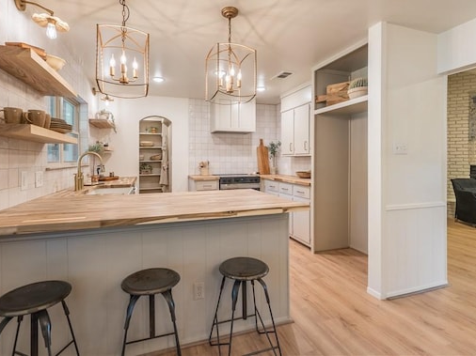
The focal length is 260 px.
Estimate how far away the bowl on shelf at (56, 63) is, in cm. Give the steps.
Opposite edges: (46, 55), (64, 65)
Real span ≈ 14.2 cm
Span in the image = sqrt((64 - 46)^2 + (65 - 55)^2) = 21 px
Distance from the camera = focal length * real span / span in the image = 260 * 14.2 / 21 = 175.8 cm
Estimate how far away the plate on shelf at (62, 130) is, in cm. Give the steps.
Opposite edges: (49, 128), (71, 131)
Real span ≈ 16.5 cm
Span in the image = sqrt((71 - 49)^2 + (131 - 128)^2) = 22 px
Distance from the camera = focal length * real span / span in the image = 260 * 16.5 / 22 = 195.0 cm
